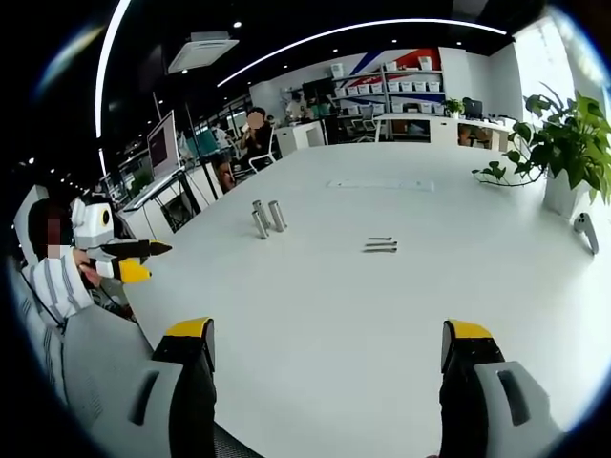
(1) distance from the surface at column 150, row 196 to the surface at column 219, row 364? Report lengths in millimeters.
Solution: Close to 657 mm.
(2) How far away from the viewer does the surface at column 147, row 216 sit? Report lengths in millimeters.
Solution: It's about 1496 mm away.
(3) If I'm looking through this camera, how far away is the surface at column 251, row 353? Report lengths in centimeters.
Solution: Looks like 20.8 cm.
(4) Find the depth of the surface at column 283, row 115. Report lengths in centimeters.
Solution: About 534.8 cm.
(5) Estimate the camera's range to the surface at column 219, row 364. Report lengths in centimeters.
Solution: I'd estimate 19.5 cm.
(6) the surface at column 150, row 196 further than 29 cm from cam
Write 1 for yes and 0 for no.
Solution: 1
